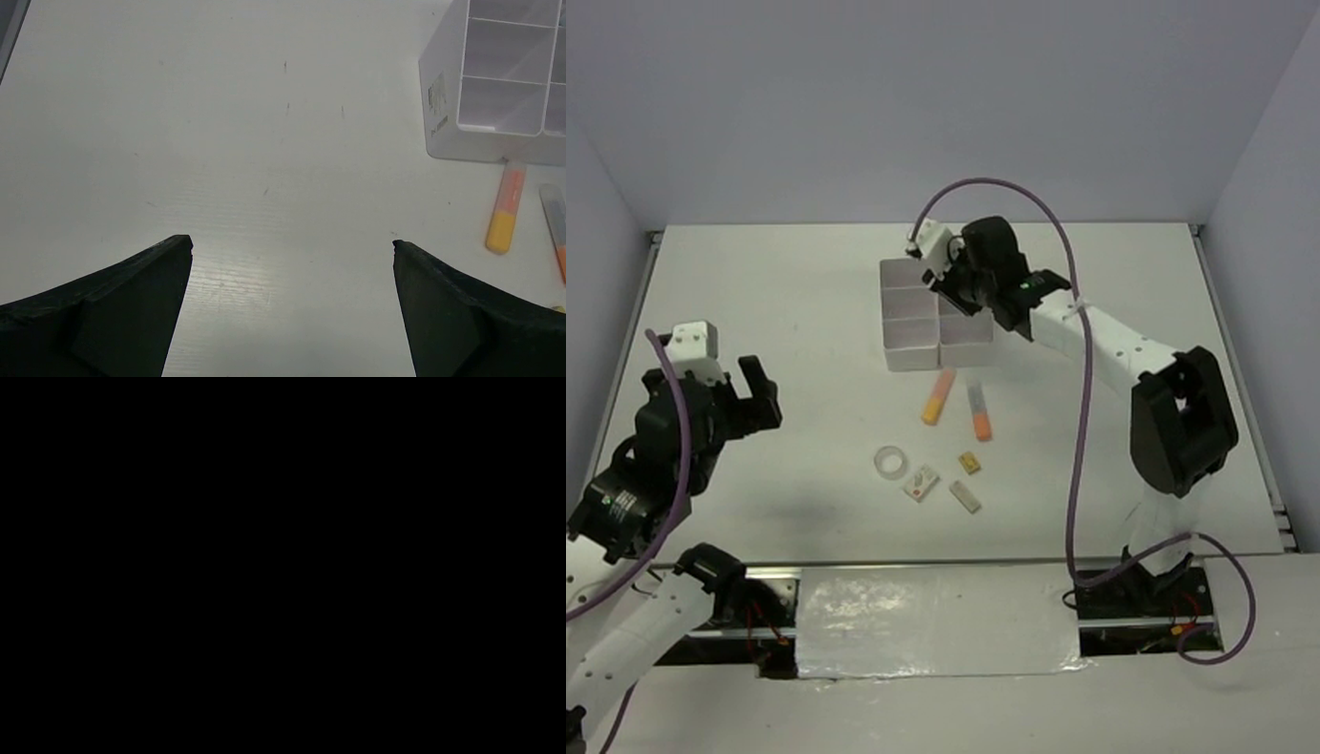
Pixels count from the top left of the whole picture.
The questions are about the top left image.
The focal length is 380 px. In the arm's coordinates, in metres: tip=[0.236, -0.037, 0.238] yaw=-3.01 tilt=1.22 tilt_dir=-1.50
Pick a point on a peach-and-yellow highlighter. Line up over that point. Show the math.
Peach-and-yellow highlighter: at (505, 212)
Going straight down, the gripper lands at: (263, 297)
Error right in the image ≈ 0.261 m
Error up in the image ≈ 0.095 m
Image right, in the arm's axes = (cos(yaw), sin(yaw)) = (cos(-3.01), sin(-3.01)) = (-0.991, -0.131)
Image up, in the arm's axes = (-sin(yaw), cos(yaw)) = (0.131, -0.991)
Move = error right · image right + error up · image up = 0.261 · (-0.991, -0.131) + 0.095 · (0.131, -0.991) = (-0.246, -0.128) m
Target = tip + move = (0.236, -0.037) + (-0.246, -0.128) = (-0.010, -0.165) m
Length of the move = √((-0.246)² + (-0.128)²) = 0.277 m
Already lined up (within 0.02 m)? 0.277 ≥ 0.02, so no
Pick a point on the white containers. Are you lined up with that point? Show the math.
White containers: at (444, 97)
Going straight down, the gripper lands at: (263, 297)
Error right in the image ≈ 0.178 m
Error up in the image ≈ 0.202 m
Image right, in the arm's axes = (cos(yaw), sin(yaw)) = (cos(-3.01), sin(-3.01)) = (-0.991, -0.131)
Image up, in the arm's axes = (-sin(yaw), cos(yaw)) = (0.131, -0.991)
Move = error right · image right + error up · image up = 0.178 · (-0.991, -0.131) + 0.202 · (0.131, -0.991) = (-0.150, -0.224) m
Target = tip + move = (0.236, -0.037) + (-0.150, -0.224) = (0.086, -0.261) m
Length of the move = √((-0.150)² + (-0.224)²) = 0.270 m
Lined up (within 0.02 m)? 0.270 ≥ 0.02, so no
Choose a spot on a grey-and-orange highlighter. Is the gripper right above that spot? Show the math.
Grey-and-orange highlighter: at (563, 234)
Going straight down, the gripper lands at: (263, 297)
Error right in the image ≈ 0.330 m
Error up in the image ≈ 0.071 m
Image right, in the arm's axes = (cos(yaw), sin(yaw)) = (cos(-3.01), sin(-3.01)) = (-0.991, -0.131)
Image up, in the arm's axes = (-sin(yaw), cos(yaw)) = (0.131, -0.991)
Move = error right · image right + error up · image up = 0.330 · (-0.991, -0.131) + 0.071 · (0.131, -0.991) = (-0.318, -0.114) m
Target = tip + move = (0.236, -0.037) + (-0.318, -0.114) = (-0.082, -0.151) m
Length of the move = √((-0.318)² + (-0.114)²) = 0.338 m
Lined up (within 0.02 m)? 0.338 ≥ 0.02, so no
